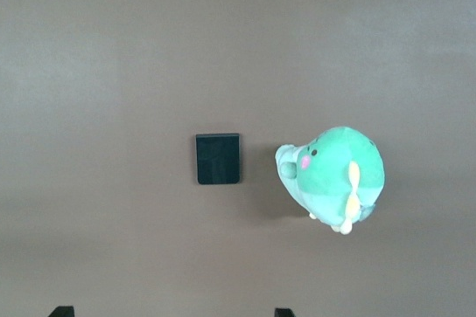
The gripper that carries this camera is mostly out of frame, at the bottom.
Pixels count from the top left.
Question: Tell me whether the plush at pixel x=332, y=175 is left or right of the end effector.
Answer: Looks like right.

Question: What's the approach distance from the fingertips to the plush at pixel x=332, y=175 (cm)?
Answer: 24.0 cm or so.

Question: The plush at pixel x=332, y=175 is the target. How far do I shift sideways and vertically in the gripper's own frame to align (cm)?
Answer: It's 16.9 cm right and 5.4 cm up in the gripper's frame.

